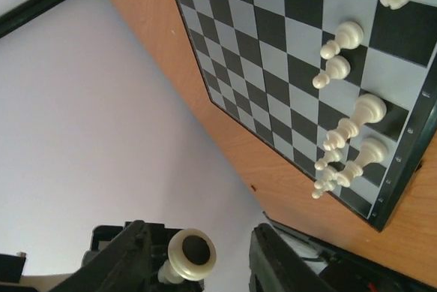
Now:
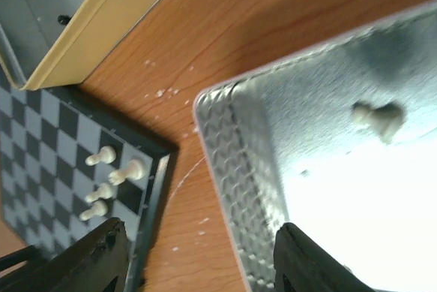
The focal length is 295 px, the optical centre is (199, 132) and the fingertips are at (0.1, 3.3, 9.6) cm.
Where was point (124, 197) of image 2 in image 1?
[390, 38]
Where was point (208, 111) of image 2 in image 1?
out of view
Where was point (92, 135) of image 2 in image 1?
out of view
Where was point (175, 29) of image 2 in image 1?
out of view
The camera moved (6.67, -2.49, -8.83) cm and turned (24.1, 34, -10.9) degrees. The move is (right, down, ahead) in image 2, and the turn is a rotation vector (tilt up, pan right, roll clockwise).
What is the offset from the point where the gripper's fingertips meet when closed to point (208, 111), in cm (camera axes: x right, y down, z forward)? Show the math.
Same point in image 1: out of view, so can't triangulate
Depth: about 17.9 cm
Right of the camera = (x - centre x) * depth / focal length = (208 - 199) * 17.9 / 295 = 0.5 cm
Down from the camera = (y - centre y) * depth / focal length = (111 - 132) * 17.9 / 295 = -1.3 cm
From the fingertips = (right, down, depth) - fingertips = (0.5, -1.3, 17.9) - (0.1, 3.3, 9.6) = (0.4, -4.6, 8.3) cm
Between the fingers? no
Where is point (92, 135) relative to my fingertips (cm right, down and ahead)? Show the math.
Same point in image 1: out of view, so can't triangulate
Depth: about 27.7 cm
Right of the camera = (x - centre x) * depth / focal length = (92 - 199) * 27.7 / 295 = -10.0 cm
Down from the camera = (y - centre y) * depth / focal length = (135 - 132) * 27.7 / 295 = 0.3 cm
From the fingertips = (right, down, depth) - fingertips = (-10.0, 0.3, 27.7) - (0.1, 3.3, 9.6) = (-10.1, -3.0, 18.1) cm
Between the fingers? no
